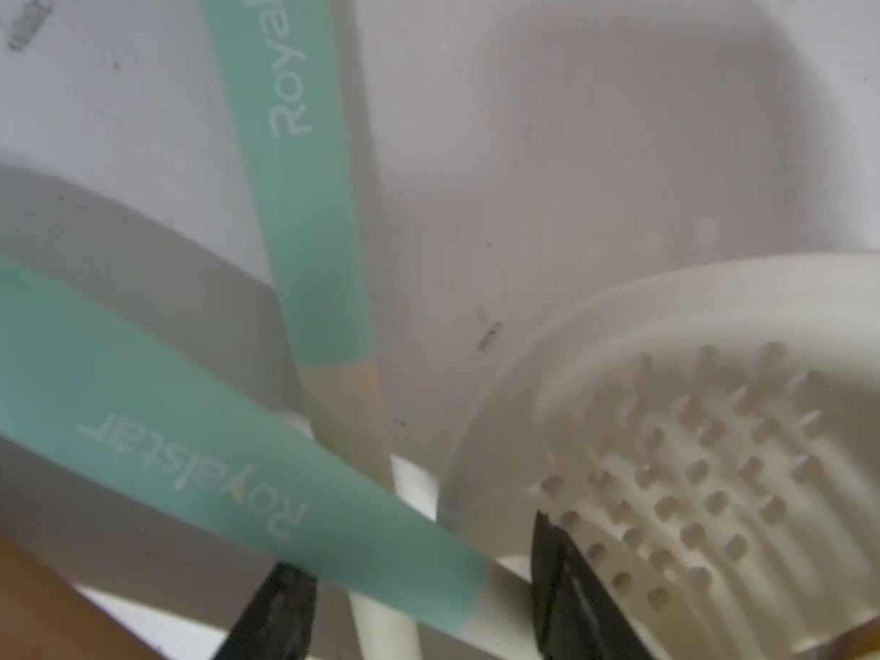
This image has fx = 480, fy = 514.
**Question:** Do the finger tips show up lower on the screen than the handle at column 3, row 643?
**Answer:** no

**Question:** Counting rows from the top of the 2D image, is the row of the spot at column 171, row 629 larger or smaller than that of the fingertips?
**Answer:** larger

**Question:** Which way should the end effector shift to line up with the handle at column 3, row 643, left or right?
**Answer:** left

